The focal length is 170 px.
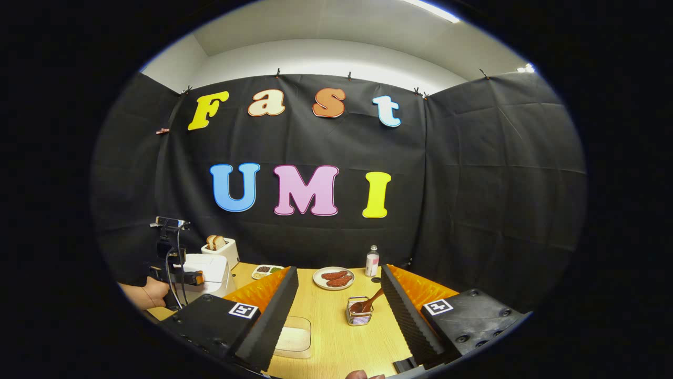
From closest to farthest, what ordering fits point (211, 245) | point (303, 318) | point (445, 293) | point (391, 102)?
point (445, 293) < point (303, 318) < point (211, 245) < point (391, 102)

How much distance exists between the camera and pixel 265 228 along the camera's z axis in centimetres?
88.6

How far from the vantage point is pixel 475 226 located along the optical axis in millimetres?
654

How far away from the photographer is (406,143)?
3.290 ft

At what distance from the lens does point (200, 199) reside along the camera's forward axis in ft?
2.46

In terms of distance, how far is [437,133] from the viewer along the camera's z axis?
0.94 metres

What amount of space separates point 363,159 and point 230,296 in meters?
0.96

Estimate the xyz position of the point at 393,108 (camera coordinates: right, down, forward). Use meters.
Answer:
(0.385, -0.670, 0.980)

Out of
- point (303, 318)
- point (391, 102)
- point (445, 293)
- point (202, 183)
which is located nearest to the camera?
point (445, 293)

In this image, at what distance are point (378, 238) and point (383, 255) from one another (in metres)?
0.14

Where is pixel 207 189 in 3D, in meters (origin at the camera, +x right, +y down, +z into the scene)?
(-0.766, -0.028, 0.775)

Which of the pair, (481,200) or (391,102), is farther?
(391,102)

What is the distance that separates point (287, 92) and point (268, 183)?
2.212 feet

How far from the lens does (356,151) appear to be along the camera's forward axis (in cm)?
95.3

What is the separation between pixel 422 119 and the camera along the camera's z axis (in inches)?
40.26

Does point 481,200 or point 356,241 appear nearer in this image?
point 481,200

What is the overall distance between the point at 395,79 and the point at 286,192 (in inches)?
50.64

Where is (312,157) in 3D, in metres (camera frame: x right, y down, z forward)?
(-0.143, -0.231, 0.913)

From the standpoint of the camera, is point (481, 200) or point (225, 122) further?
point (225, 122)

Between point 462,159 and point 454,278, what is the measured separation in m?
0.79

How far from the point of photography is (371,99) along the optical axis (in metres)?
0.96

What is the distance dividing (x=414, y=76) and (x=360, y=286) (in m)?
1.82

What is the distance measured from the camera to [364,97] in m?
0.95
